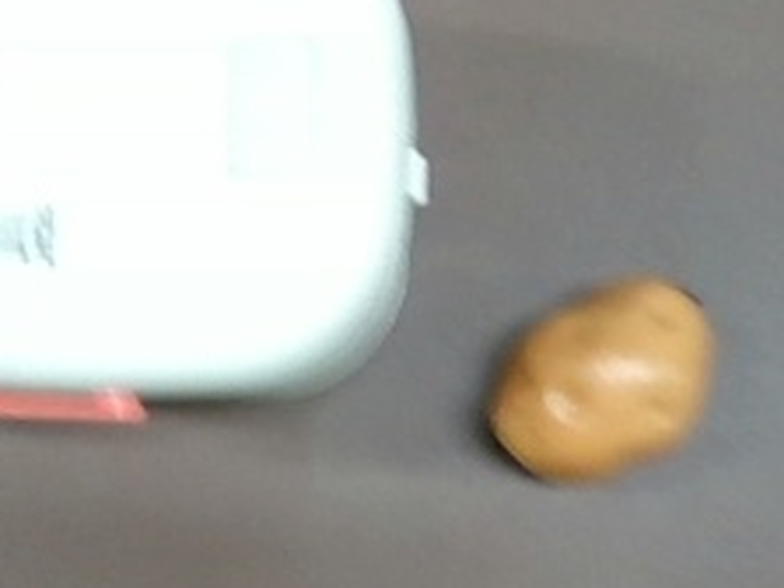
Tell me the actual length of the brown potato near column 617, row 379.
0.094 m.
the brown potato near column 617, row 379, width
0.065 m.
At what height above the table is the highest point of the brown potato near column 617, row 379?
0.050 m.
